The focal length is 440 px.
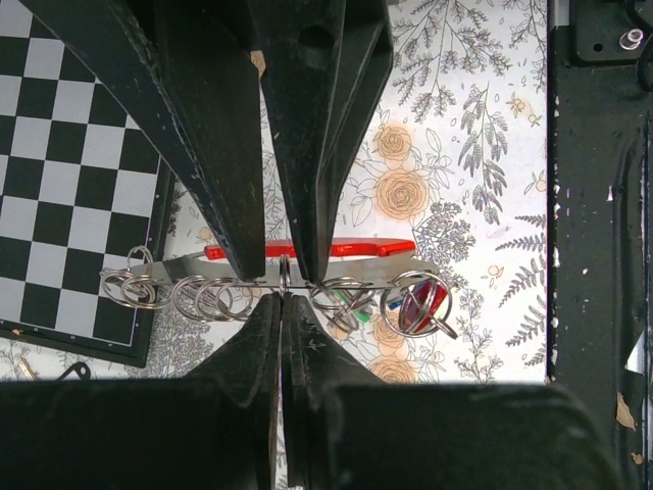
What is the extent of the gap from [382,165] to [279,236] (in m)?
0.100

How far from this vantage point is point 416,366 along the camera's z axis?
344mm

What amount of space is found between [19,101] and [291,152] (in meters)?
0.386

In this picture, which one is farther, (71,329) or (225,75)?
(71,329)

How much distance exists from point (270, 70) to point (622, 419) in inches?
14.32

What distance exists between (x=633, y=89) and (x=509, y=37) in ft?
0.315

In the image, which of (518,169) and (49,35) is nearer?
(518,169)

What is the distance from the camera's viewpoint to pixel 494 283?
34.2cm

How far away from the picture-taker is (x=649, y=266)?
0.330 metres

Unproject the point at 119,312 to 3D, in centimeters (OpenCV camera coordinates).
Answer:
(-17.1, 5.6, 34.9)

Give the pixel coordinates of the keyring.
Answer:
[285, 274]

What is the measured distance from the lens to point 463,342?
13.47 inches

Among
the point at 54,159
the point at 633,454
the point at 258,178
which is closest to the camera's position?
the point at 258,178

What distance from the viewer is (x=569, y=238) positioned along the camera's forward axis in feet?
1.109

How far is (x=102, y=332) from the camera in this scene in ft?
1.147

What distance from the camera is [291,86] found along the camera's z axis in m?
0.093

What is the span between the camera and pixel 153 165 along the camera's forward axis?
35.3 centimetres

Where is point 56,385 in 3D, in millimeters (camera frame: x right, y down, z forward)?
(-20, 11, 31)
